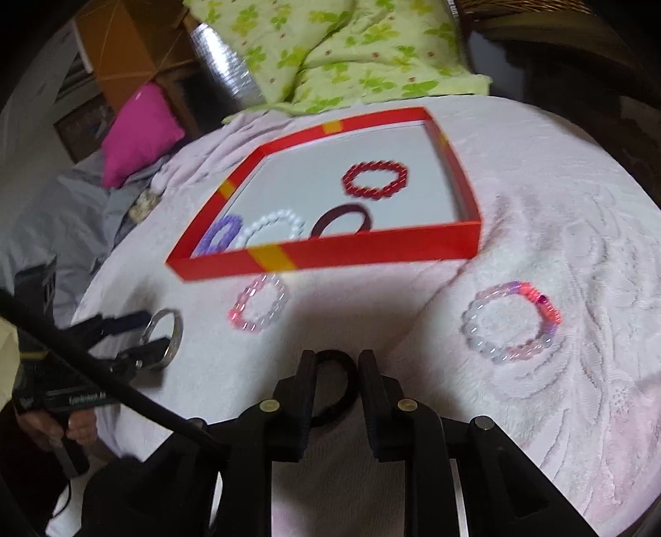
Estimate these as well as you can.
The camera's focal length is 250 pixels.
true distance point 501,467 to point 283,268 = 6.8 inches.
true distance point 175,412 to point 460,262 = 8.8 inches.
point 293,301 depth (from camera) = 6.5 inches.
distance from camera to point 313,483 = 3.8 inches.
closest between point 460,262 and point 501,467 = Point 501,467.
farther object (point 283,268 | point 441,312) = Point 283,268.
